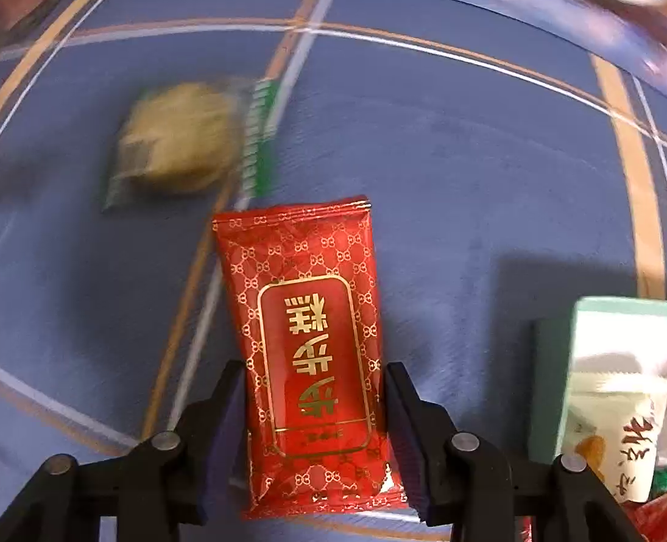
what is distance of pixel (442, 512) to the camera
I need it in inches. 2.5
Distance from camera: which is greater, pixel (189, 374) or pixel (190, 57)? pixel (190, 57)
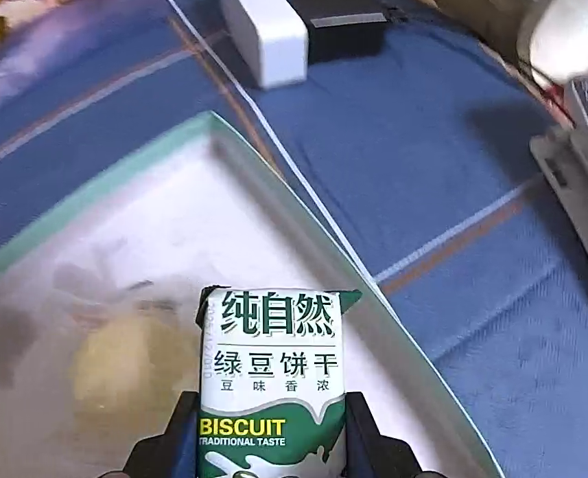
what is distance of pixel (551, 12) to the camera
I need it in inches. 9.3
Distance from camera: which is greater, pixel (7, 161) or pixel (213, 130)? pixel (7, 161)
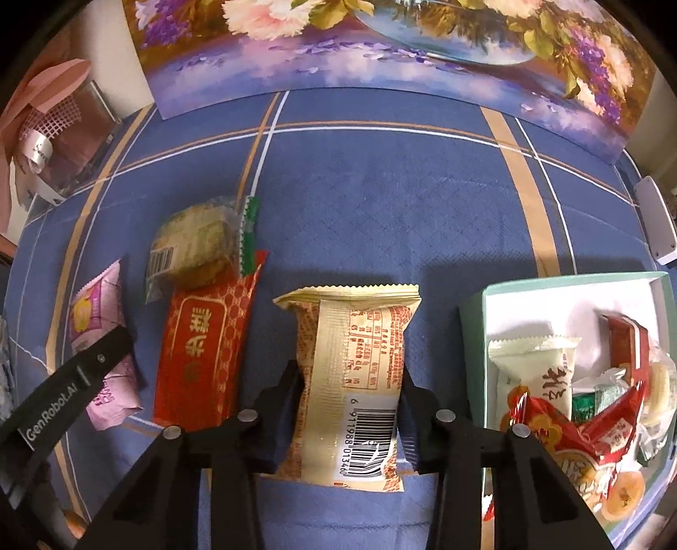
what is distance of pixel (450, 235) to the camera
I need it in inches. 5.7
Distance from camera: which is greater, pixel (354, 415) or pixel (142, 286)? pixel (142, 286)
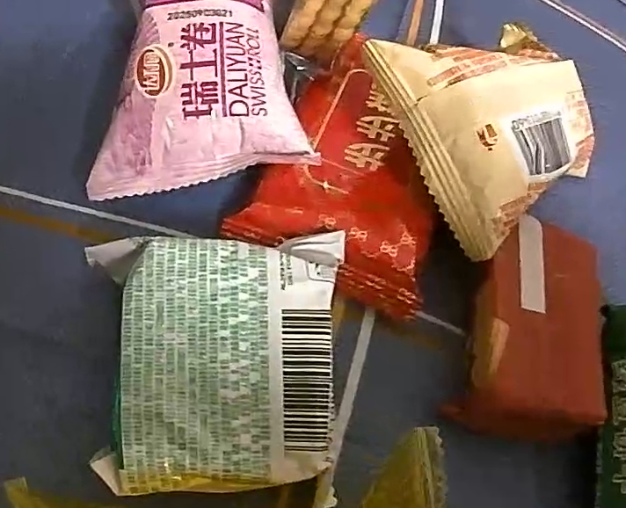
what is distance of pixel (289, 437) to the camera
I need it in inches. 4.6
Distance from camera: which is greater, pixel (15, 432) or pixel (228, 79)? pixel (228, 79)
